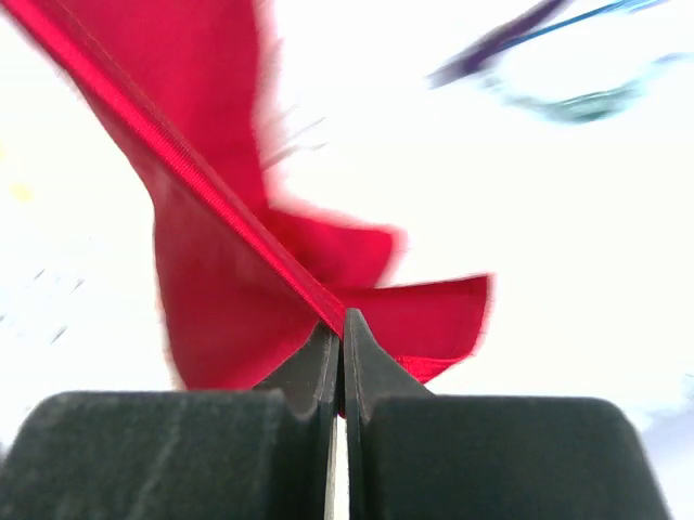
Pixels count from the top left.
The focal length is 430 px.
**Between the spot at pixel column 464, row 258 and the spot at pixel column 169, row 23, which is at greater depth? Reply in plain English.**
Between the spot at pixel column 464, row 258 and the spot at pixel column 169, row 23, the more distant from the lens is the spot at pixel column 464, row 258.

**How long would a straight line from the spot at pixel column 85, row 218 to the spot at pixel column 169, row 23 be in meters? Reply in plain English.**
The spot at pixel column 169, row 23 lies at a distance from the spot at pixel column 85, row 218 of about 0.168 m.

**Give an estimate of the distance between the spot at pixel column 449, row 183 and the spot at pixel column 464, row 258. Use meters. Reply in plain English.**
Straight-line distance, the spot at pixel column 449, row 183 to the spot at pixel column 464, row 258: 0.069 m.

**distance camera the spot at pixel column 85, row 218
Use meters. Reply in plain English.**
The spot at pixel column 85, row 218 appears at a camera distance of 0.342 m.

